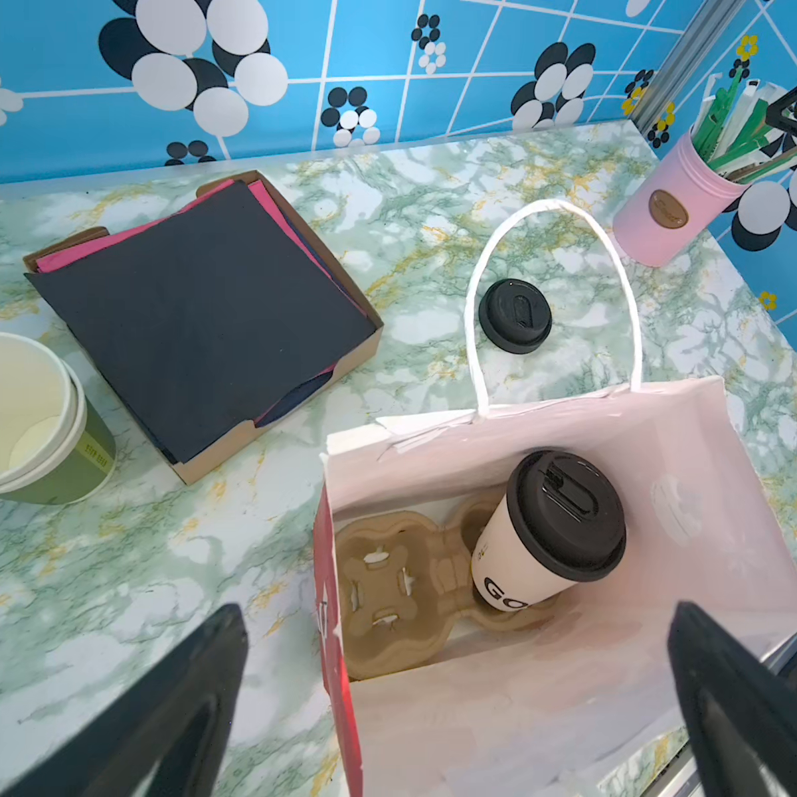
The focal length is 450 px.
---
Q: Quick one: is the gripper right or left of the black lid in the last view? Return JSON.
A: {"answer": "left"}
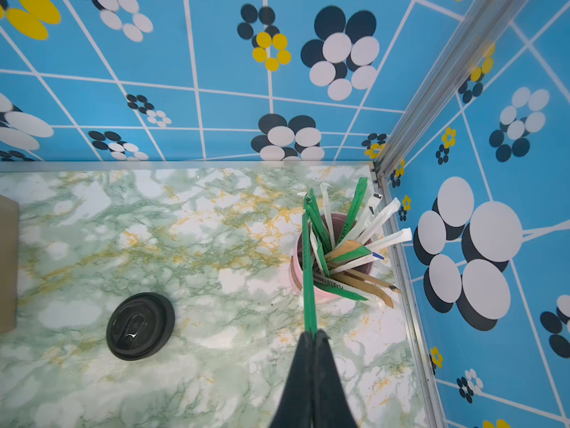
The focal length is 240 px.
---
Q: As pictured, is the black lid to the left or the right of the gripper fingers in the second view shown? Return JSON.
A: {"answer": "left"}
